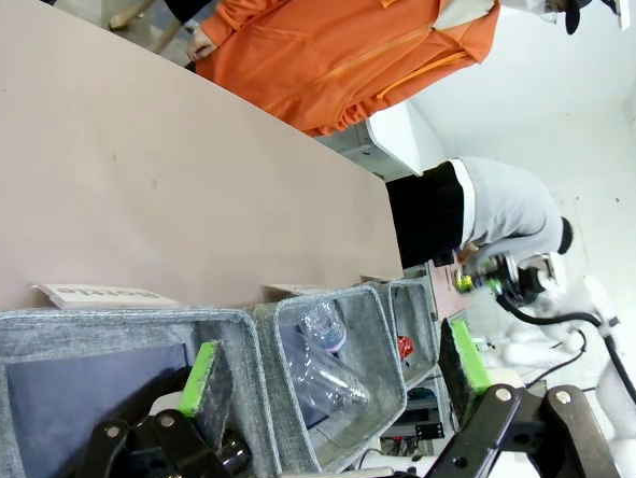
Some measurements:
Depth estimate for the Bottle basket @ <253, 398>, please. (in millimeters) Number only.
379
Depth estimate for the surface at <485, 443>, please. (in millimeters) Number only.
74
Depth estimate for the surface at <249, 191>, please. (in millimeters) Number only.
570
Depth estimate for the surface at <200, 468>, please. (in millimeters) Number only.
74
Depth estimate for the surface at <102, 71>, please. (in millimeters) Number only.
370
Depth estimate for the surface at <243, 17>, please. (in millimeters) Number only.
794
